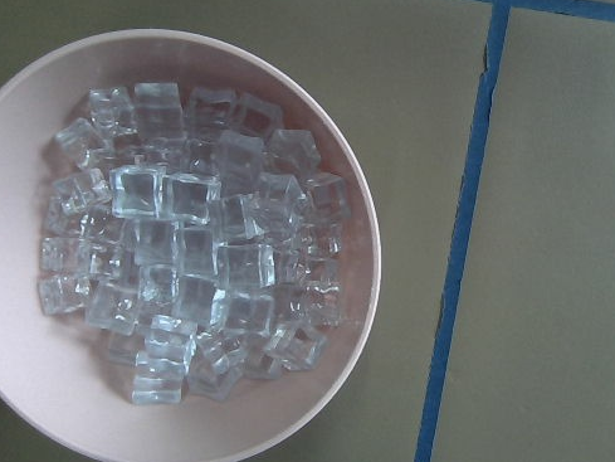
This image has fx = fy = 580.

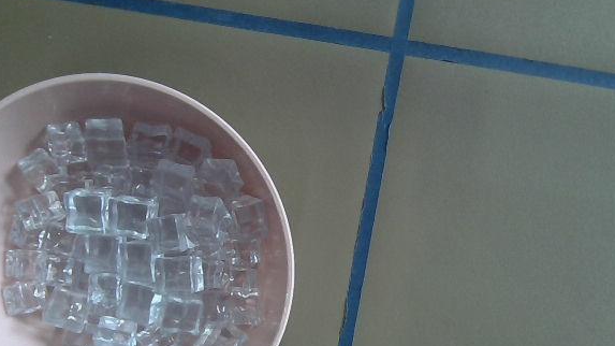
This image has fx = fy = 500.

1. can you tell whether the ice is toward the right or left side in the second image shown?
left
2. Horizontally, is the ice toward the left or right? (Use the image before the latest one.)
left
